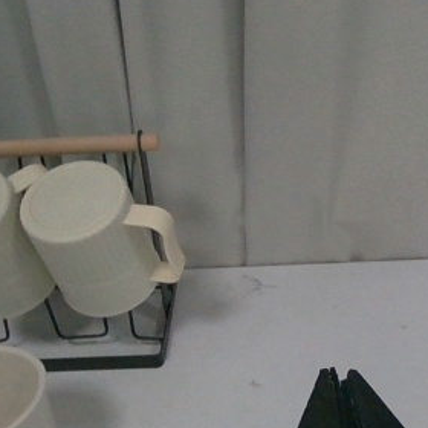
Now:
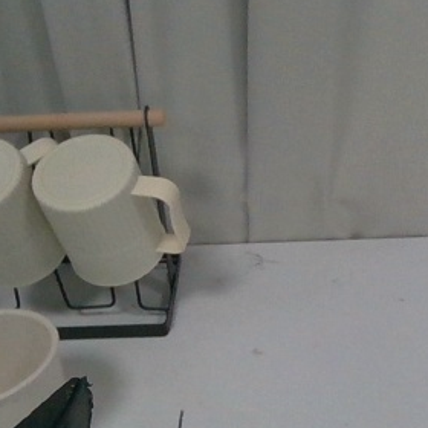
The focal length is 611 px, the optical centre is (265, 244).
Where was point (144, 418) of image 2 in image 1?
out of view
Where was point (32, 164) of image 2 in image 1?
[21, 192]
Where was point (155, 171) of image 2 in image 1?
[148, 197]
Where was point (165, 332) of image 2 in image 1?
[160, 363]
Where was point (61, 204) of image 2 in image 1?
[50, 234]
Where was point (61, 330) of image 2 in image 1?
[51, 364]
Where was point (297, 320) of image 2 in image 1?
[296, 349]
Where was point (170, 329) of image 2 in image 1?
[165, 359]
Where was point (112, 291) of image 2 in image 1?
[104, 321]
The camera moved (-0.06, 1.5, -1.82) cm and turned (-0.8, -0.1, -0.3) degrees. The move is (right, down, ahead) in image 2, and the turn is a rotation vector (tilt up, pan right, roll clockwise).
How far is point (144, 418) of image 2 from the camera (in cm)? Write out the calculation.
In image 1: out of view, so can't triangulate
Depth ≈ 44.0 cm
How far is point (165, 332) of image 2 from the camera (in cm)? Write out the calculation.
In image 1: (160, 363)
Lens distortion: small
With the camera's turn undone = (160, 363) rotated by (0.8, 0.1, 0.3) degrees = (161, 354)
Disparity in y = 354 − 332 = 22 px
Pixels from centre = 354 − 244 = 110 px
Depth = (focal length × move down − pixels from centre × move ahead) ÷ disparity = (611 × 1.5 − 110 × (-1.82)) ÷ 22 = (916.5 − (-200.2)) ÷ 22 = 1116.7 ÷ 22 = 50.8 cm
